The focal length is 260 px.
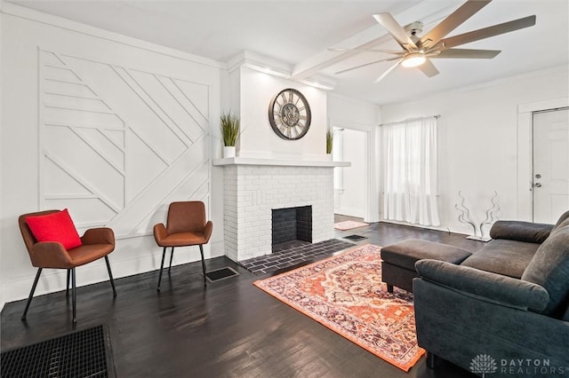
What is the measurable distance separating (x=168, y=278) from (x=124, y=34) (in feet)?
9.61

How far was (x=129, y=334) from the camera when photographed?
6.68 ft

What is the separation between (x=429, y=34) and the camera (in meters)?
2.23

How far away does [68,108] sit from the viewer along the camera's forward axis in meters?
2.83

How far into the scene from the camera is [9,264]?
2.58 m

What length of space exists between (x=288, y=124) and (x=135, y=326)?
3263 mm

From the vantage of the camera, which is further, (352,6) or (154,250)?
(154,250)

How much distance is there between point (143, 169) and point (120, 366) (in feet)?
7.32

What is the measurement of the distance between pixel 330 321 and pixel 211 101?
10.6 feet

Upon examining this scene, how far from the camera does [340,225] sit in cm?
605

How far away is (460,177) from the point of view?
5.27 m

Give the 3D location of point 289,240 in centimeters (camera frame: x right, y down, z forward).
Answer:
(9, 93, 473)

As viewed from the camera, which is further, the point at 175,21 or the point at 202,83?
the point at 202,83

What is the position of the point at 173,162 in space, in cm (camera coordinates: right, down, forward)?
(-148, -35, 353)

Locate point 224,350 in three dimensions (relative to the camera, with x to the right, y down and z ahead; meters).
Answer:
(-0.42, 1.12, 1.83)

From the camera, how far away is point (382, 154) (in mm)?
6555

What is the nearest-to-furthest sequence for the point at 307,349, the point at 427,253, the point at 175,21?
the point at 307,349, the point at 427,253, the point at 175,21

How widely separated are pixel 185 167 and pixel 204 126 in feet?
2.17

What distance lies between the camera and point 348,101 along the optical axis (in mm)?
5828

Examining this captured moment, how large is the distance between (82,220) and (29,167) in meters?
0.70

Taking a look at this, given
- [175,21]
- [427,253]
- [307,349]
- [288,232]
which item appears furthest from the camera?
[288,232]

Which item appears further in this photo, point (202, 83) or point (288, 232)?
point (288, 232)

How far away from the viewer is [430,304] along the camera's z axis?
5.33ft
